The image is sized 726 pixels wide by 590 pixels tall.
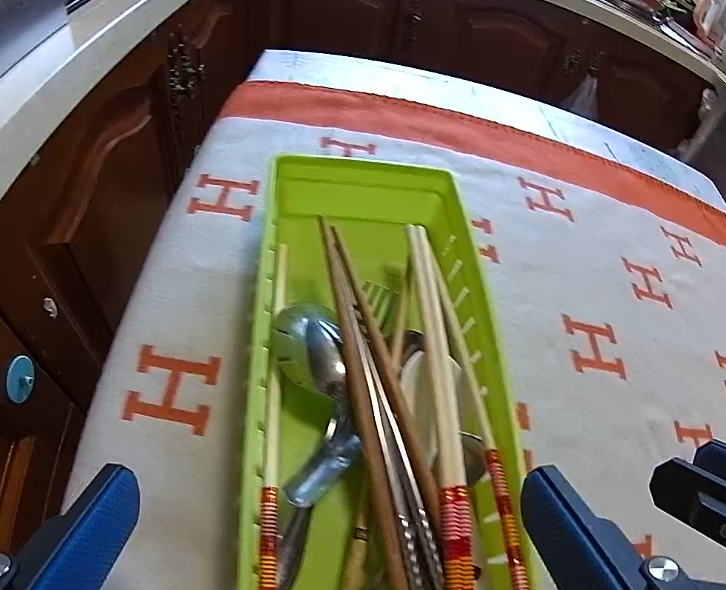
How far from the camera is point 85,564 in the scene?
0.224 feet

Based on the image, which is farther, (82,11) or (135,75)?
(135,75)

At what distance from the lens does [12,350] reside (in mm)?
253

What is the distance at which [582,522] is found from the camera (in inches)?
3.17

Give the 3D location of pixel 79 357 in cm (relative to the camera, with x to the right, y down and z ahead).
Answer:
(-26.3, 5.3, 36.1)

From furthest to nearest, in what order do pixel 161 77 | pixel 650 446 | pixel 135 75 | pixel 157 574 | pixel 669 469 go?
pixel 161 77, pixel 135 75, pixel 650 446, pixel 157 574, pixel 669 469

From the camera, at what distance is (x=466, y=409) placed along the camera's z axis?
0.703 ft

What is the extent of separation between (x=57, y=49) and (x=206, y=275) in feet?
0.76

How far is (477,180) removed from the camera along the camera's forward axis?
1.212ft

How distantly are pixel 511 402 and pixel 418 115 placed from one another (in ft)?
1.04

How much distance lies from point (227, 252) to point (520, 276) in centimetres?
20.0

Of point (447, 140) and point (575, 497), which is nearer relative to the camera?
point (575, 497)

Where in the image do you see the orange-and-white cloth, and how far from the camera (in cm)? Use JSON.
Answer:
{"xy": [659, 373], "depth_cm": 28.2}

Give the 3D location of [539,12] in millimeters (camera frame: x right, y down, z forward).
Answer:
(376, -597, 766)

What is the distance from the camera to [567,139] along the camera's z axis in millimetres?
471

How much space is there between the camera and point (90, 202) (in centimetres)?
36.1

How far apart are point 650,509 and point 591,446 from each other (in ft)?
0.20

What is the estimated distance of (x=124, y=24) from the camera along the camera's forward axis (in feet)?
1.00

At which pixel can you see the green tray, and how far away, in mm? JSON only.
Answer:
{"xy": [365, 181], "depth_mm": 292}
